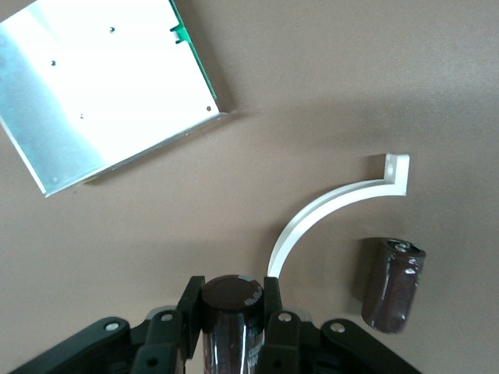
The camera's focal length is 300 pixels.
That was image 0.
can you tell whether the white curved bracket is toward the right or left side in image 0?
Right
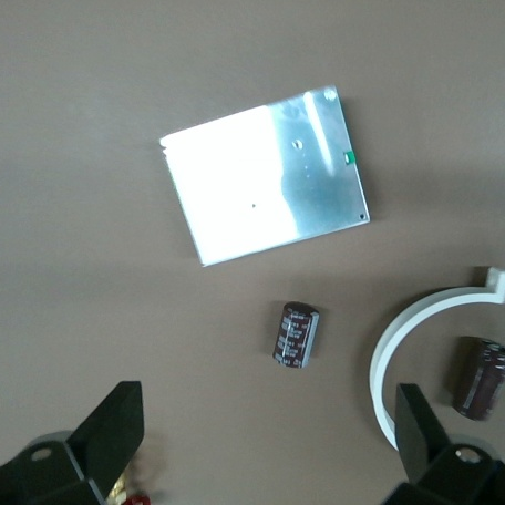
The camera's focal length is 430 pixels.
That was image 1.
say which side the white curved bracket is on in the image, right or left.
Right
